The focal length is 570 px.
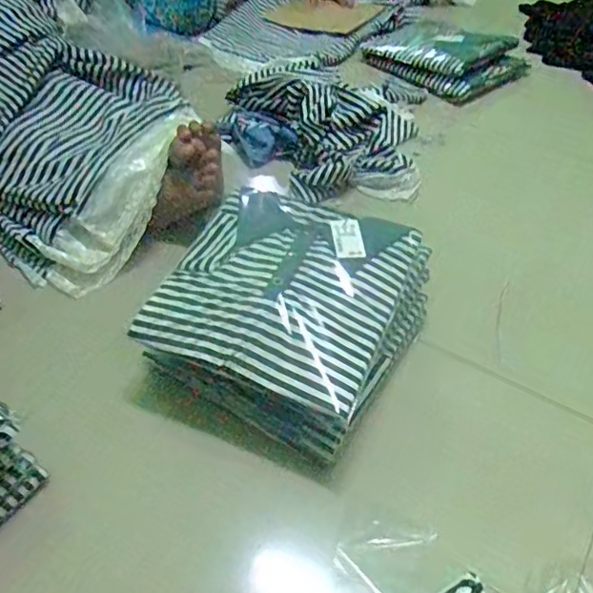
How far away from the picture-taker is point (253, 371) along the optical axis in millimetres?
609

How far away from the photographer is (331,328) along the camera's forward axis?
635mm

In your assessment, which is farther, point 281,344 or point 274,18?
point 274,18

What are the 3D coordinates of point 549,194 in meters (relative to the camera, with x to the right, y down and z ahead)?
(0.457, -0.185, 1.032)

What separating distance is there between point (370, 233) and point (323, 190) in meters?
0.30

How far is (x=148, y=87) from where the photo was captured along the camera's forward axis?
101.2 cm

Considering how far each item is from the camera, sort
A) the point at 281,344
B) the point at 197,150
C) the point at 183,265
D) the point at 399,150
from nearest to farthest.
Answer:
the point at 281,344
the point at 183,265
the point at 197,150
the point at 399,150

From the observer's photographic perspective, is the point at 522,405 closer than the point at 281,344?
No

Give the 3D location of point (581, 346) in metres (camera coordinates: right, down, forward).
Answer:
(0.390, 0.069, 0.783)

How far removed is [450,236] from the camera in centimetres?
92.8

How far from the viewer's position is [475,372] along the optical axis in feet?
2.51

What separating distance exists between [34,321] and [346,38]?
1.07 metres

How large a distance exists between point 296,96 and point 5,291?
59.6 centimetres

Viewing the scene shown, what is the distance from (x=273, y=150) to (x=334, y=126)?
0.418ft

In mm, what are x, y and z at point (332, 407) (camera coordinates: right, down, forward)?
(36, 113, 582)

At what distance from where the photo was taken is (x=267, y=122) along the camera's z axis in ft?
3.67

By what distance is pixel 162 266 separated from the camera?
864mm

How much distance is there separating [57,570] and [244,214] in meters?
0.47

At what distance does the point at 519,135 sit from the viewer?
117.3 cm

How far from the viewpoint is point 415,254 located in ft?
2.33

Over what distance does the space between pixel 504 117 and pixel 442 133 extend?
17.1cm

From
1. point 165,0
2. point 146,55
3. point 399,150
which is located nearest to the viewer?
point 399,150

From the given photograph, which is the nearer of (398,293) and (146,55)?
(398,293)
